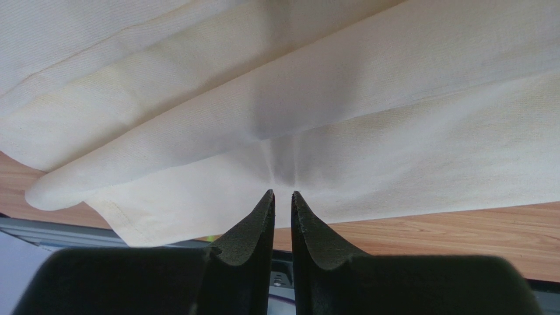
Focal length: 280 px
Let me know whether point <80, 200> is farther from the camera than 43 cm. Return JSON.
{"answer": false}
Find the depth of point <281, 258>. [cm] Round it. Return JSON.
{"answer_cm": 30}
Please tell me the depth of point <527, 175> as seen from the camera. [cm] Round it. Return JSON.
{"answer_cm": 12}
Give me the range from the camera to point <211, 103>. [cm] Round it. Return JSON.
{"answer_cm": 12}
